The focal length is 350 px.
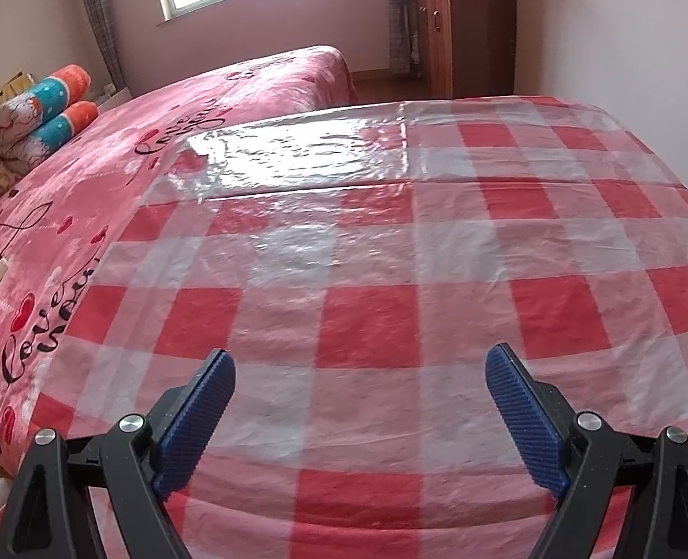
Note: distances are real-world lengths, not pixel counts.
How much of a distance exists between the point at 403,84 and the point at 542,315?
2327mm

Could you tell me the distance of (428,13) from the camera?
1.378 metres

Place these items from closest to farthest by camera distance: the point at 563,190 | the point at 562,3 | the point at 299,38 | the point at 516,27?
the point at 563,190, the point at 562,3, the point at 516,27, the point at 299,38

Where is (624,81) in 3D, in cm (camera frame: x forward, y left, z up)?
(56.0, -72.4, 49.9)

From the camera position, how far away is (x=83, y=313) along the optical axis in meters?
0.235

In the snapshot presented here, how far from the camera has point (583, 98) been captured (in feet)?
2.546

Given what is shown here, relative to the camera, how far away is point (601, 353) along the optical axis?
15.1 centimetres

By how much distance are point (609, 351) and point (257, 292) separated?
0.220 meters

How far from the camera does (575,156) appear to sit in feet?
0.883

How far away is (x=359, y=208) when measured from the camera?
10.30 inches

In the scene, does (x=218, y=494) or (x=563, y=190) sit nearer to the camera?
(x=218, y=494)

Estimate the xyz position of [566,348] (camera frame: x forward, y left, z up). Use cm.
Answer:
(15.9, -12.1, -4.0)

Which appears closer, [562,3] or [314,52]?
[562,3]

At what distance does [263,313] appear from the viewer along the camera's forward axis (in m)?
0.210

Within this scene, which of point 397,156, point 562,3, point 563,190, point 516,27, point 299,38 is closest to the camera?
point 563,190

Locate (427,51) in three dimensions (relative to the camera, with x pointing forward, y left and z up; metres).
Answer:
(1.634, -0.471, 1.305)

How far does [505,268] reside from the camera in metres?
0.201

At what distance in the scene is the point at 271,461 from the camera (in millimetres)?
150

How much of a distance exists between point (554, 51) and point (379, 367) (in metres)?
1.294

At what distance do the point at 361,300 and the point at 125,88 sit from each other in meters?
2.888

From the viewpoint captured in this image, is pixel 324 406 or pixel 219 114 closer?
pixel 324 406

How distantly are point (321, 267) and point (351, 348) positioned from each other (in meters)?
0.064

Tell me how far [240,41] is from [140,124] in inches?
63.27
